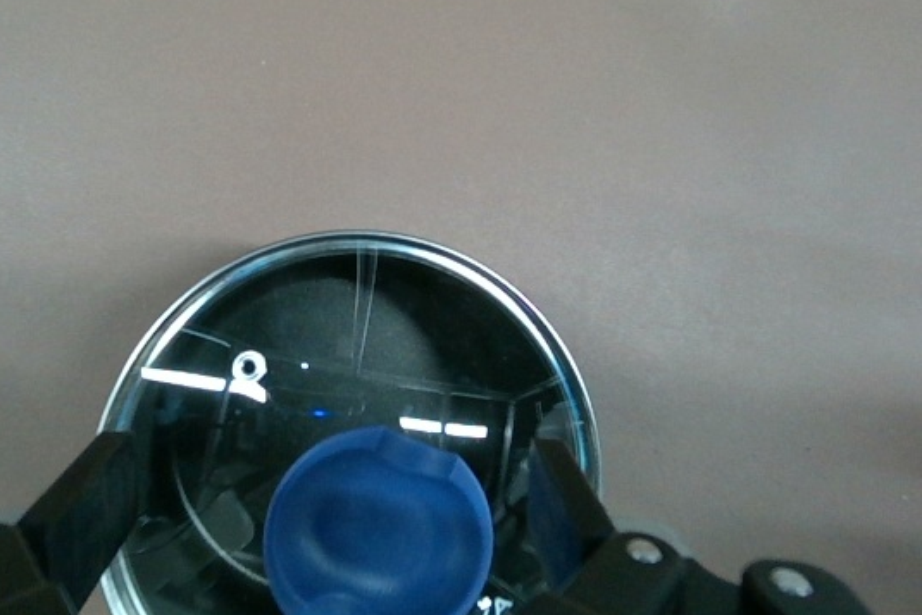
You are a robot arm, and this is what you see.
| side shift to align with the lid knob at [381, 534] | Right: 1.2 cm. |
